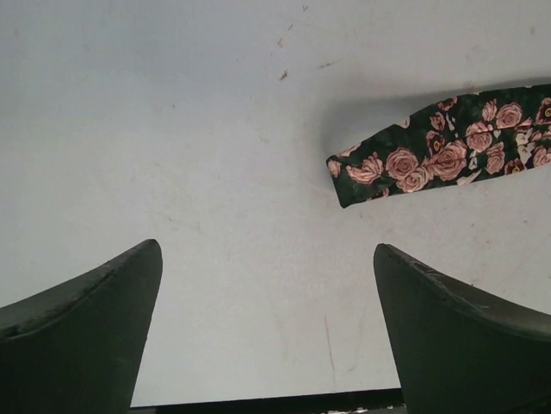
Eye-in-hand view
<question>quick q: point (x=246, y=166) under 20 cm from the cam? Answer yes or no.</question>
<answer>no</answer>
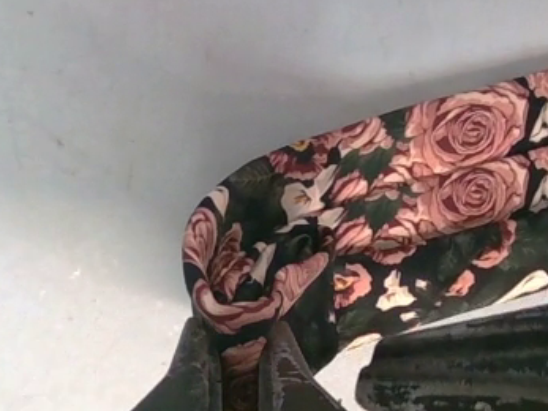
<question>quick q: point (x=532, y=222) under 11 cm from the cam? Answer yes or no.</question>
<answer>no</answer>
